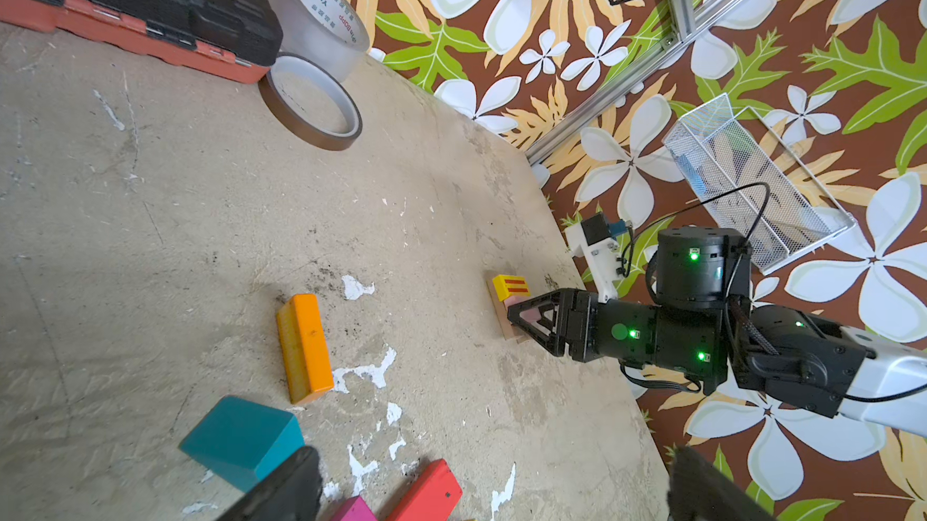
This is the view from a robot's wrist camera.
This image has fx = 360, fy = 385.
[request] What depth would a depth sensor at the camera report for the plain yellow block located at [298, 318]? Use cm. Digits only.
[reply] 21.6
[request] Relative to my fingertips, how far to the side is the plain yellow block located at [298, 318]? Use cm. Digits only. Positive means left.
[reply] +11.7
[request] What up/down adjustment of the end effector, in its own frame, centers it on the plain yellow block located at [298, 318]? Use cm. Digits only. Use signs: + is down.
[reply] +3.5
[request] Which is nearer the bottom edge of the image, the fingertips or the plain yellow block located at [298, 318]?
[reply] the fingertips
